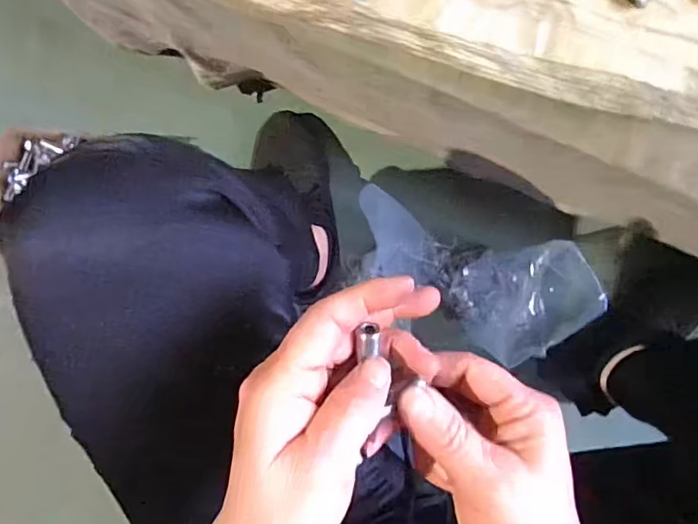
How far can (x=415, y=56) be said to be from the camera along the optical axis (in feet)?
1.144

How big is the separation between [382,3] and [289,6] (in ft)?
0.202

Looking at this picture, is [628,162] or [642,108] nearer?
[642,108]

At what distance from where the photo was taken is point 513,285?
610 millimetres

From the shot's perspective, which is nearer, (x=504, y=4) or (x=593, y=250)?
(x=504, y=4)

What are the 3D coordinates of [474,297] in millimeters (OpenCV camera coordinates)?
(155, 43, 629)

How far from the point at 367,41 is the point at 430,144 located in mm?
233

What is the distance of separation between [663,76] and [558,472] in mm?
267

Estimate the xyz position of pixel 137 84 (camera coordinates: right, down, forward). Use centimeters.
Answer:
(-27.7, -23.3, 67.4)

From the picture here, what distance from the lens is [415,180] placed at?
2.129 feet

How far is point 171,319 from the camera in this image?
0.264m

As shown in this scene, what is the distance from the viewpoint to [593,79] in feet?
1.096

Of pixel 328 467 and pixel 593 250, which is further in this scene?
pixel 593 250

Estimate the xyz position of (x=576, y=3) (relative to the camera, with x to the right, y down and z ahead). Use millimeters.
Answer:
(152, -173, 337)

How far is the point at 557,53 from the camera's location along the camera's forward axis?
33.4cm

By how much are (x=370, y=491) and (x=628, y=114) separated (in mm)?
287

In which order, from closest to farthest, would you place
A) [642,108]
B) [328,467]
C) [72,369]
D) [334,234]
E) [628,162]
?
1. [328,467]
2. [72,369]
3. [642,108]
4. [628,162]
5. [334,234]

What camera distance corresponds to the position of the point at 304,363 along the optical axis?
0.207 m

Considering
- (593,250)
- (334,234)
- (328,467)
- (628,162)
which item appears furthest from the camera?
(593,250)

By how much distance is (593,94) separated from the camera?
33.6cm

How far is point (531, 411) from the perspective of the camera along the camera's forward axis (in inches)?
8.95

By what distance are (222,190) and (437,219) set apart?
419mm

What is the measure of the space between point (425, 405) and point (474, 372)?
3.3 centimetres
